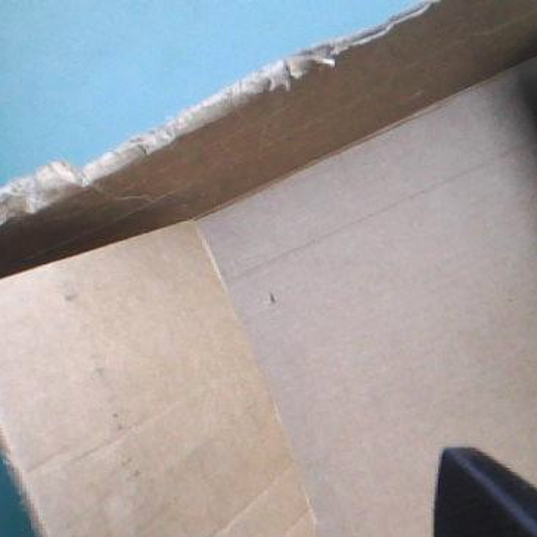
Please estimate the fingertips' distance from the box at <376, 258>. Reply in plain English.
That's about 21.8 cm.
